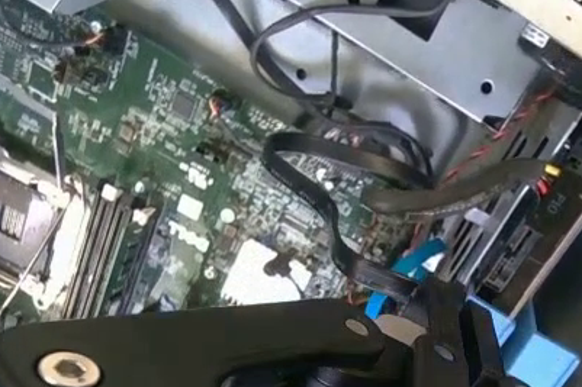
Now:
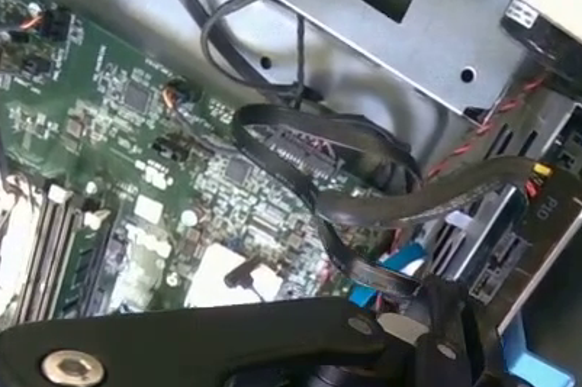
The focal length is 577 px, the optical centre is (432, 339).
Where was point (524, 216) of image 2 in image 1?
[536, 210]
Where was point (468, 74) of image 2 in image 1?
[487, 86]
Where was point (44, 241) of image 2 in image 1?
[93, 236]
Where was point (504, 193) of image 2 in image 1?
[518, 191]
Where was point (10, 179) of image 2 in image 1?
[67, 178]
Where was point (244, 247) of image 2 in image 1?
[276, 243]
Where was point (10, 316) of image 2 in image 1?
[59, 306]
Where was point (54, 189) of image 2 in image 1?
[107, 188]
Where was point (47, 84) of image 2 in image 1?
[103, 93]
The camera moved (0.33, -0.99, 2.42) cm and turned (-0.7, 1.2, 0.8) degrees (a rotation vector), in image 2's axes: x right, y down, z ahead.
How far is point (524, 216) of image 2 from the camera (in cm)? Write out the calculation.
Same point in image 1: (536, 210)
Lens distortion: small
Corrected for the turn = (536, 210) rotated by (0.7, -1.2, -0.8) degrees = (522, 202)
Parallax in y = 202 - 216 = -14 px
Pixels from centre = 202 - 339 = -137 px
Depth = (focal length * move down - pixels from centre * move ahead) / parallax = (577 * (-0.99) - (-137) * 2.42) / (-14) = (-571.23 - (-331.54)) / (-14) = -239.69 / (-14) = 17.1 cm
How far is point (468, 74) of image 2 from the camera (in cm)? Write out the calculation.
Same point in image 1: (487, 86)
Lens distortion: small
Corrected for the turn = (487, 86) rotated by (0.7, -1.2, -0.8) degrees = (471, 77)
Parallax in x = 471 - 468 = 3 px, too small to triangulate
Estimated depth: about 20.6 cm
